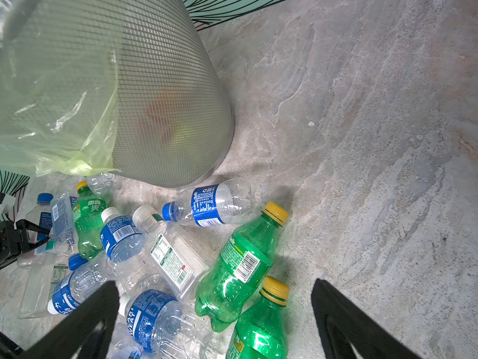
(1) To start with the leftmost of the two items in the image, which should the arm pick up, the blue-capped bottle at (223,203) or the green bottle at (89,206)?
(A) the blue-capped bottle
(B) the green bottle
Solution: B
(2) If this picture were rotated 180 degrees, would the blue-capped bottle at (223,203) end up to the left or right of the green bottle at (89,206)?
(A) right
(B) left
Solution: B
